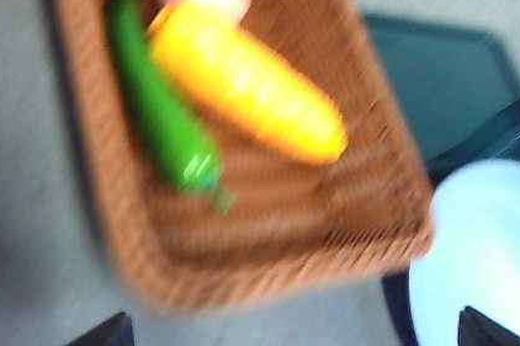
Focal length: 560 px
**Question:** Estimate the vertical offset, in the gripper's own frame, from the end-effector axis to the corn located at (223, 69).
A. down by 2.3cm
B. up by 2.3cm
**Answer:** B.

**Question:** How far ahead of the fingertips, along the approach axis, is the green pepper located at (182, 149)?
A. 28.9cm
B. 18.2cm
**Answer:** B.

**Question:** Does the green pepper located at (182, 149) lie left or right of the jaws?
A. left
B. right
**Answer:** A.

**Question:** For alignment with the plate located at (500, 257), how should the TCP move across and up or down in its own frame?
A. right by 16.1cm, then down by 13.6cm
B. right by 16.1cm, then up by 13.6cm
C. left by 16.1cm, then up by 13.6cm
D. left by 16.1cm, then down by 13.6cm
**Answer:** A.

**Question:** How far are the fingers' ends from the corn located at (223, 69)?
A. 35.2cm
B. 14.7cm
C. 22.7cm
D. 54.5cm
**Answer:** C.

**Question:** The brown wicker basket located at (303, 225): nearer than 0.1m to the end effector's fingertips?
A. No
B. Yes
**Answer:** A.

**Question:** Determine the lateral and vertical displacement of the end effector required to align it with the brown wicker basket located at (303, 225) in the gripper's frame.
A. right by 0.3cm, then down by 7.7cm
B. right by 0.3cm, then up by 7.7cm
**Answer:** A.

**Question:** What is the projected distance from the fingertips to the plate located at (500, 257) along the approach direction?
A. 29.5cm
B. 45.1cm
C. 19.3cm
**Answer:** A.

